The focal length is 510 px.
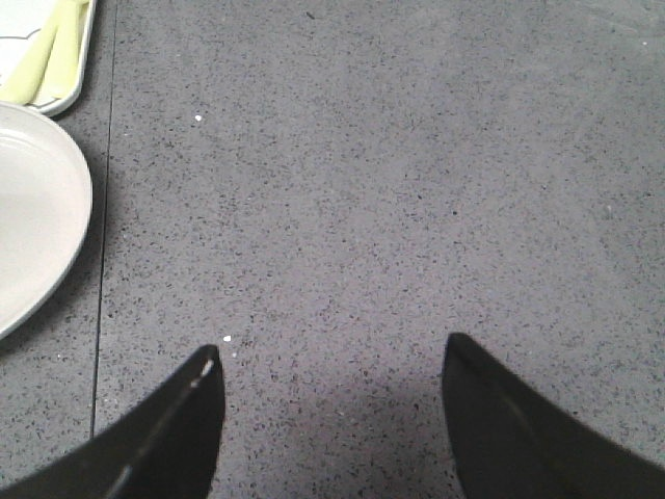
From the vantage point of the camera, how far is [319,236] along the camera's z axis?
34.2cm

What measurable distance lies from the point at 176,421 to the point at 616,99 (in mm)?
460

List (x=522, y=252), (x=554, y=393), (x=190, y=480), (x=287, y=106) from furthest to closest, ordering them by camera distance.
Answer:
(x=287, y=106) → (x=522, y=252) → (x=554, y=393) → (x=190, y=480)

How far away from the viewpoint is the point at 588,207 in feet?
1.213

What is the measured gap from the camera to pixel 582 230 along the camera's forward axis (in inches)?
14.13

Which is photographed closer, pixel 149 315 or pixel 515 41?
pixel 149 315

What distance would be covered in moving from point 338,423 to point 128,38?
0.349 meters

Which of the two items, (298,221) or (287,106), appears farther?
(287,106)

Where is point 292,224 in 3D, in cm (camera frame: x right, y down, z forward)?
(-2.5, -0.9, 34.6)

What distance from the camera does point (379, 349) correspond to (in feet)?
0.998

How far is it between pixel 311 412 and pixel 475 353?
199 mm

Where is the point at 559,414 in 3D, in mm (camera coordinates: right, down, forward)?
(36, 28, 81)

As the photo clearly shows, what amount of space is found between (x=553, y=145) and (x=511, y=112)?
0.042 m

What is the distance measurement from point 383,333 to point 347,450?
2.75 inches

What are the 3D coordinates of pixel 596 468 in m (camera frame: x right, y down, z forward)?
(0.034, 0.029, 0.065)

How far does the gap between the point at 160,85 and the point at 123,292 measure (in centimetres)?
17.8

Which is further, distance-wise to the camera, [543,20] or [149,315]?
[543,20]

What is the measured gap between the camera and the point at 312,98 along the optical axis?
0.408m

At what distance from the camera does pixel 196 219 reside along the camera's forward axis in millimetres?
342

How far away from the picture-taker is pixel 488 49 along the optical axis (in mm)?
452

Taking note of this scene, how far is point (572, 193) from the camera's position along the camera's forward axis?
375 mm

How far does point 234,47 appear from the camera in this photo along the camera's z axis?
432mm

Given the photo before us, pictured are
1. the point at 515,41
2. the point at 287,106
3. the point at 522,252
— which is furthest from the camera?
the point at 515,41
